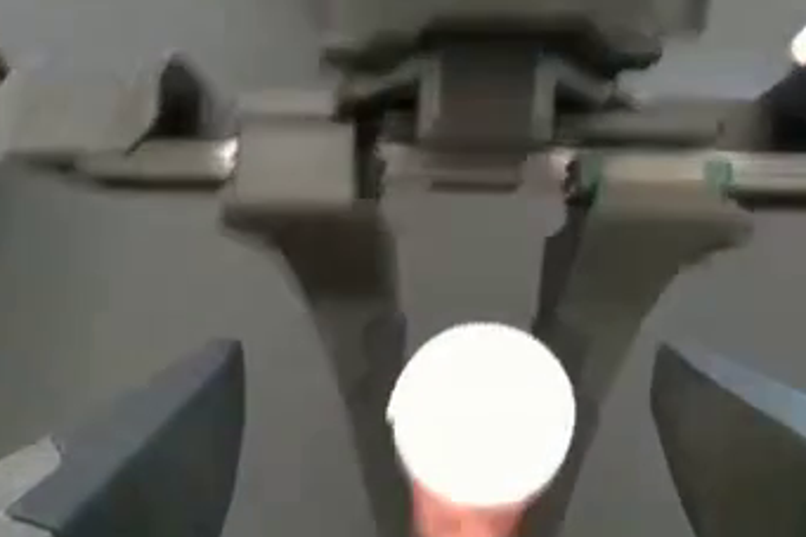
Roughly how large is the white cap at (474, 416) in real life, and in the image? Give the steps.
Physical span ≈ 2.7 cm
Endpoints: (388, 416), (573, 416)
Span in pixels = 573 − 388 = 185 px
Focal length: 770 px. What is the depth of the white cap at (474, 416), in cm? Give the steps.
Depth = focal length × physical span / span in pixels = 770 × 2.7 / 185 = 11.2 cm
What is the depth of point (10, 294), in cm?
30.7
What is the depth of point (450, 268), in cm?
31.9
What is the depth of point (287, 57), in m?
0.388
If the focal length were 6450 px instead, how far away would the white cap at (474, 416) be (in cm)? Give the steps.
Depth = focal length × physical span / span in pixels = 6450 × 2.7 / 185 = 94.1 cm
